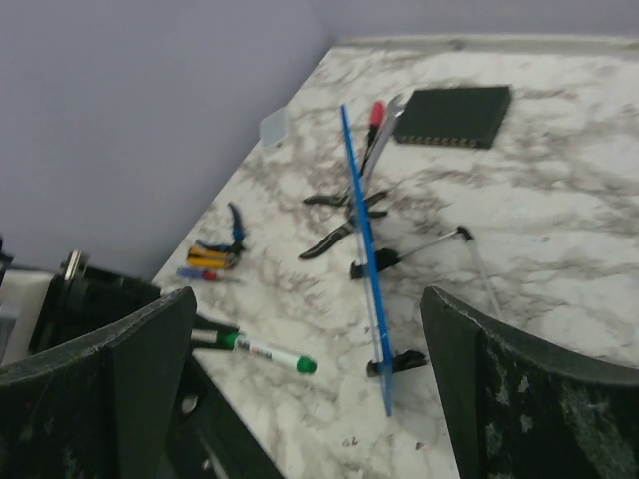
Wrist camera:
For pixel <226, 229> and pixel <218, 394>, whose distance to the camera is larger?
pixel <226, 229>
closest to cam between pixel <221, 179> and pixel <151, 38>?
pixel <151, 38>
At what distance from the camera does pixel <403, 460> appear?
about 42.4 centimeters
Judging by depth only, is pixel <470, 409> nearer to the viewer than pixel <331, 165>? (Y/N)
Y
